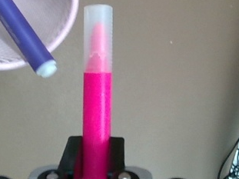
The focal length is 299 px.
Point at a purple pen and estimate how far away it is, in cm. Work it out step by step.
Pixel: (7, 14)
Edges: (1, 22), (19, 10)
Size in the image = √((19 − 1)² + (22 − 10)²) = 22 px
True size ≈ 1.5 cm
Distance from the camera = focal length × true size ÷ size in the image = 299 × 1.5 ÷ 22 = 20.4 cm
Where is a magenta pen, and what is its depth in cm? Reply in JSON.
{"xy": [98, 92], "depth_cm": 14.6}
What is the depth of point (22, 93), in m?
0.347
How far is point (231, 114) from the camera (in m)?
0.745
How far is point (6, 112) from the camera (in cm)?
34.8
